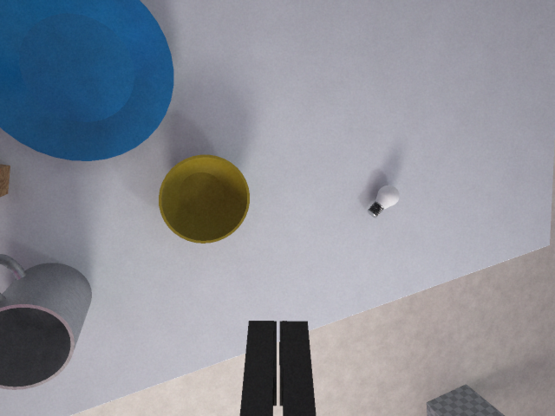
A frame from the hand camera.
1. How far off is the plate at pixel (82,75) from whoever took this picture?
Options: 14.5 inches | 22.5 inches | 6.1 inches | 9.4 inches
14.5 inches
2. Pixel (544,357) from the bulb at pixel (384,200), distance?
Options: 95.3 inches | 54.4 inches
95.3 inches
3. Find the distance between the bowl at pixel (204,198) and the camera.
Options: 17.1 inches | 28.4 inches
17.1 inches
4. Report the depth value at the mug at pixel (35,330).
Options: 15.8 inches | 34.6 inches | 23.4 inches | 10.6 inches
15.8 inches
5. Quick one: depth of pixel (532,125)?
Options: 23.2 inches | 11.2 inches | 5.4 inches | 47.9 inches
23.2 inches
6. what is distance of the bulb at pixel (384,200) to the camera
Options: 19.5 inches | 12.4 inches
19.5 inches
